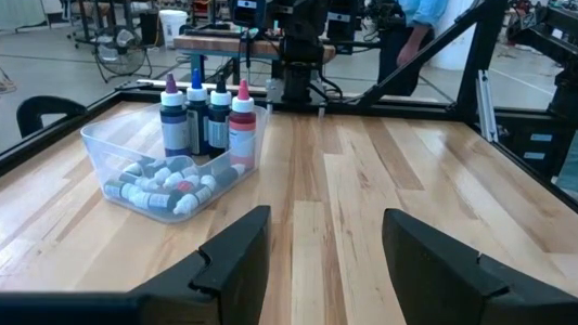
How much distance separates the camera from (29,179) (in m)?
0.47

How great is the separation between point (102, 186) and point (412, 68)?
24.81 inches

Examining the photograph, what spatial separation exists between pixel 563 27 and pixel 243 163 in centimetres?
89.7

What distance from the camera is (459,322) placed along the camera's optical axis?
66 millimetres

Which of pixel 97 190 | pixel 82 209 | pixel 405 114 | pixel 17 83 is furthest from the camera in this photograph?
pixel 17 83

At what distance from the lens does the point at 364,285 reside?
1.068 feet

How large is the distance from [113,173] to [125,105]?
0.42 meters

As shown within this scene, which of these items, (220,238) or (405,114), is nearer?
(220,238)

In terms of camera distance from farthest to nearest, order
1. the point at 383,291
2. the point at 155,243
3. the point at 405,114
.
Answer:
the point at 405,114 → the point at 155,243 → the point at 383,291

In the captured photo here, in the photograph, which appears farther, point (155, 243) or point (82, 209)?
point (82, 209)

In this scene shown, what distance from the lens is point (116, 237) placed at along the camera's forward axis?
374 millimetres

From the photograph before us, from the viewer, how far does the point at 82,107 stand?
0.66 meters

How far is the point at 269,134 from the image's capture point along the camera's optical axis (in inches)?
26.13

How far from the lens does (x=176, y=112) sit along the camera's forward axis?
0.49 meters

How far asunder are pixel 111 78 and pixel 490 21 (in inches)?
151.63

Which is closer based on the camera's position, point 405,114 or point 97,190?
point 97,190

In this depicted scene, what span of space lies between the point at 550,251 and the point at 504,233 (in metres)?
0.05

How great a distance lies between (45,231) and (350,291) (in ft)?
1.07

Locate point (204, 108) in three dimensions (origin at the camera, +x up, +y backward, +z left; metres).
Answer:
(0.075, -0.496, 0.117)

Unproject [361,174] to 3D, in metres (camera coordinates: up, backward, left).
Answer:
(-0.019, -0.529, -0.111)

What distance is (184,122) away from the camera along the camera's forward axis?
1.645ft

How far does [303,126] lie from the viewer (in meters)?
0.72

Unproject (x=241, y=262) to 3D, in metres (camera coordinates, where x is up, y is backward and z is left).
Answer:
(-0.020, -0.069, 0.009)
